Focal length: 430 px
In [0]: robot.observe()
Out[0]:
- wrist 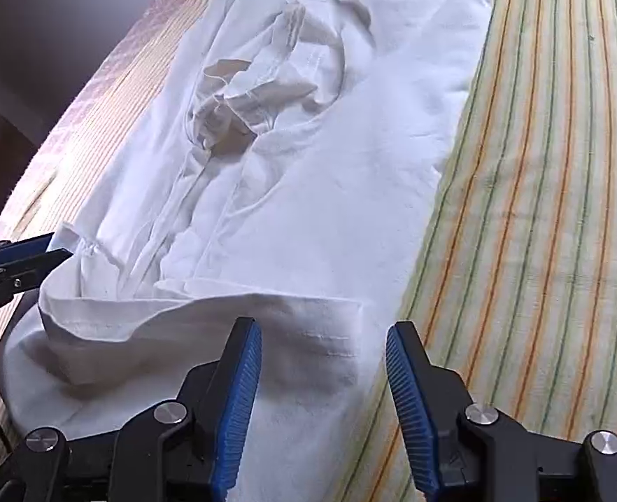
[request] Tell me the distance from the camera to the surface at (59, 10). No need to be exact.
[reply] 73 cm
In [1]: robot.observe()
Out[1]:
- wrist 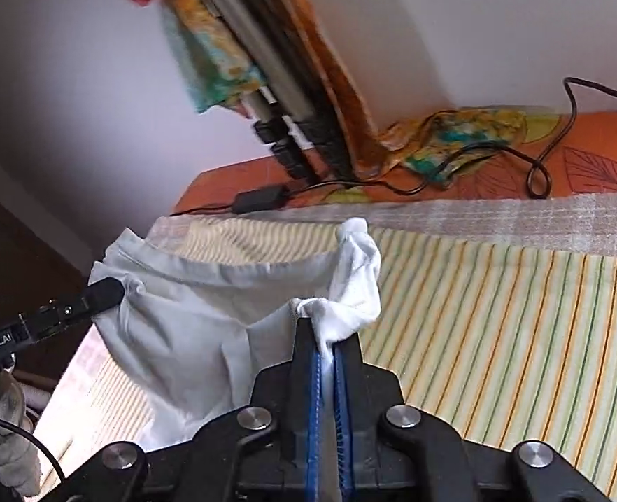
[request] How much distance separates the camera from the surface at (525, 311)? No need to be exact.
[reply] 20 cm
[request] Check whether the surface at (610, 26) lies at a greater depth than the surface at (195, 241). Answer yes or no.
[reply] No
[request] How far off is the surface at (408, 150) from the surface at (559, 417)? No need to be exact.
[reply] 23 cm
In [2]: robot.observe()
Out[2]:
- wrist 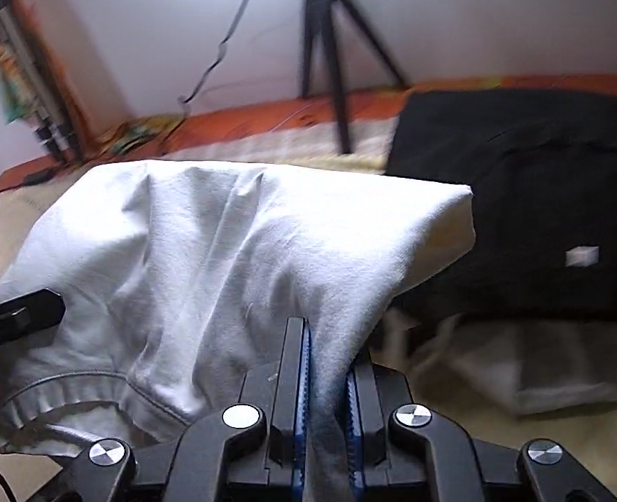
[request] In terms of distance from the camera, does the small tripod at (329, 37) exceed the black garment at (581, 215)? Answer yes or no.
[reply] Yes
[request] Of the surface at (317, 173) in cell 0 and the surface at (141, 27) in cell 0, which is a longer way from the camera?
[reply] The surface at (141, 27) in cell 0
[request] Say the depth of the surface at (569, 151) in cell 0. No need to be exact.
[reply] 16 cm
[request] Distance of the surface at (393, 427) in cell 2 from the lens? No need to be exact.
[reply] 7 cm
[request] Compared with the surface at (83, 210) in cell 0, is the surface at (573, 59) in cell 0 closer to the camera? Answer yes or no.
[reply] Yes
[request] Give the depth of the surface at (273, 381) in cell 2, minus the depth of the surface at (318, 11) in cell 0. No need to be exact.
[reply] -19 cm
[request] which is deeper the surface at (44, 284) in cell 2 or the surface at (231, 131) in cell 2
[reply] The surface at (231, 131) in cell 2
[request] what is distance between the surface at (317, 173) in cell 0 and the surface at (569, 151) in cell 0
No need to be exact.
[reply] 12 cm
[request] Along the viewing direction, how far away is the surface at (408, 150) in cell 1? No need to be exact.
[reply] 33 cm
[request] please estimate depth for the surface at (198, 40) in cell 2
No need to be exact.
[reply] 47 cm
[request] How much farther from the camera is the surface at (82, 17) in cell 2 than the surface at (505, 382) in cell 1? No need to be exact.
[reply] 27 cm
